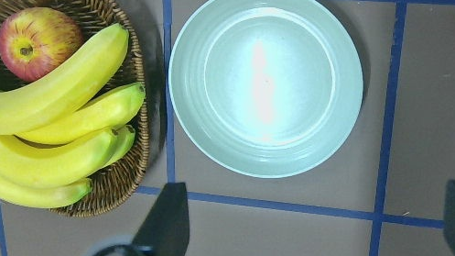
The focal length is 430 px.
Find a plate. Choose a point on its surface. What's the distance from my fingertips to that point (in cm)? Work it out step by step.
Where the fingertips would meet: pixel (315, 191), depth ≈ 15.9 cm
Plate: pixel (265, 76), depth ≈ 44.4 cm
Ahead = object depth − fingertip depth = 44.4 − 15.9 = 28.5 cm
Right of the fingertips ≈ -3.1 cm
Down from the fingertips ≈ -4.9 cm
Distance = √(ahead² + right² + down²) = √(28.5² + (-3.1)² + (-4.9)²) = 29.1 cm
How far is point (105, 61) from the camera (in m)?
0.401
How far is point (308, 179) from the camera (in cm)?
47.4
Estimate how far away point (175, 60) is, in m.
0.437
